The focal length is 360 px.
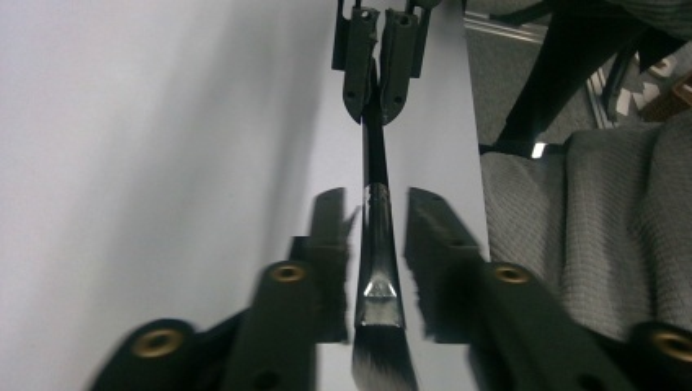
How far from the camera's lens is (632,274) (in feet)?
0.878

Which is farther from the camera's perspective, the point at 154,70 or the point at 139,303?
the point at 154,70

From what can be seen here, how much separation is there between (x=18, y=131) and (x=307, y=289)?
222 millimetres

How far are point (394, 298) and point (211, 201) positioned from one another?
14.5 centimetres

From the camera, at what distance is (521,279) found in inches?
2.78

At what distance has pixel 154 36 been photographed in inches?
9.23

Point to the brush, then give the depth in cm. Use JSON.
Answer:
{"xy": [377, 245], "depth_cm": 8.9}

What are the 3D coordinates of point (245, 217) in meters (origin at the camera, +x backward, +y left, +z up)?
(-0.196, 0.056, -0.012)

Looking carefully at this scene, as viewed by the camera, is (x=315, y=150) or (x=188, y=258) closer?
(x=188, y=258)

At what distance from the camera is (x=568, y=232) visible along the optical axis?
294 millimetres

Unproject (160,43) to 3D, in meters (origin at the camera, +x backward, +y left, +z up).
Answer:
(-0.233, 0.123, 0.101)

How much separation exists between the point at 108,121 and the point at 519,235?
12.53 inches

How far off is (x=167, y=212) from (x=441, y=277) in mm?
162

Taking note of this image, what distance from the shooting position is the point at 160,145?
205 mm

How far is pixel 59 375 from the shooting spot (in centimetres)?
15.4

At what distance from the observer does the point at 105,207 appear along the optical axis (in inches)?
7.32

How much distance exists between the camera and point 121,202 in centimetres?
18.8

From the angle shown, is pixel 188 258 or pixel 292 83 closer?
pixel 188 258
